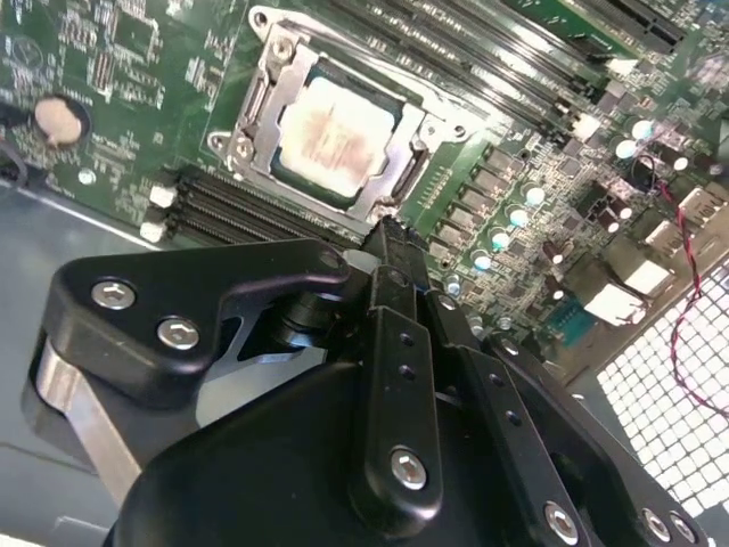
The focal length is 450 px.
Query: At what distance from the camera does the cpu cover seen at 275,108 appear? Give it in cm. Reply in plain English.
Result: Close to 19.0 cm.
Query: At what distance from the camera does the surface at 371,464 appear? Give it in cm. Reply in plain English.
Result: Close to 6.0 cm.
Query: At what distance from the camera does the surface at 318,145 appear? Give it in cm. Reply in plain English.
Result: Close to 19.7 cm.
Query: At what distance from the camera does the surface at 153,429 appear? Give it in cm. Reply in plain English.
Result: Close to 6.5 cm.
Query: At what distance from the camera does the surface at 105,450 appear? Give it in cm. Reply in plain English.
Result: Close to 6.5 cm.
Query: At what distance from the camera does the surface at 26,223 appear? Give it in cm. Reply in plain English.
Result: Close to 20.4 cm.
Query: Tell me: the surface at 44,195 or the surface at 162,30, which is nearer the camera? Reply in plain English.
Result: The surface at 162,30 is closest.
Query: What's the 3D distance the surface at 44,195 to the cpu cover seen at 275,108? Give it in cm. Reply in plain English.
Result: 12.6 cm
